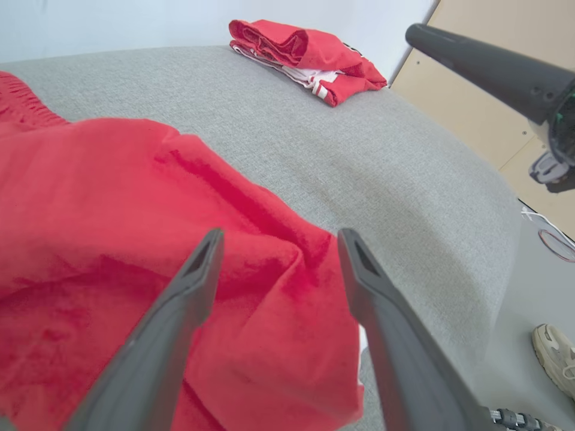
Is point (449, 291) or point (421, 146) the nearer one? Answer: Point (449, 291).
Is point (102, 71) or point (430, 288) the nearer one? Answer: Point (430, 288).
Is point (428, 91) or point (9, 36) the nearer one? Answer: Point (9, 36).
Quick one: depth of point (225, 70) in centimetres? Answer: 33.4 cm.
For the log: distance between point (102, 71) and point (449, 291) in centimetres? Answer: 35.8 cm.
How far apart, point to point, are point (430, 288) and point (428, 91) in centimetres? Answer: 110.9 cm.
